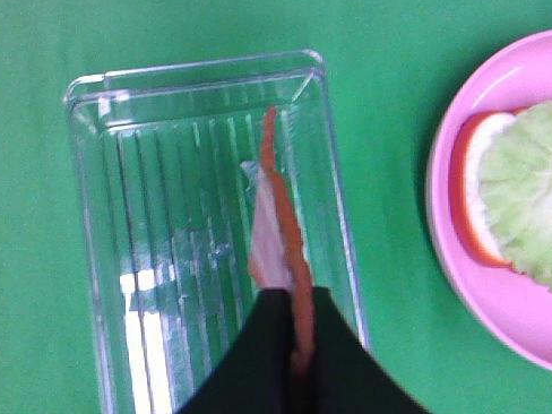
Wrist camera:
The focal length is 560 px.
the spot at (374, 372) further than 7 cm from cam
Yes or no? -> Yes.
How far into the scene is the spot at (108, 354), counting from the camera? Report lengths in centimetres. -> It's 31.1 cm away.
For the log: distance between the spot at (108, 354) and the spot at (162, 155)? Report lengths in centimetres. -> Roughly 11.4 cm.
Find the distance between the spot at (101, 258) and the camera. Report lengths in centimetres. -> Approximately 32.0 cm.
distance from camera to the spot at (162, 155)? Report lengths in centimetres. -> About 32.8 cm from the camera.
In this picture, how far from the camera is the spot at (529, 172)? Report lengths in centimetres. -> Estimated at 33.1 cm.
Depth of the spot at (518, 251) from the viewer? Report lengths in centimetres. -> It's about 32.7 cm away.
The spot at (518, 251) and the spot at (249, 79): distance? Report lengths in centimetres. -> Straight line: 18.5 cm.
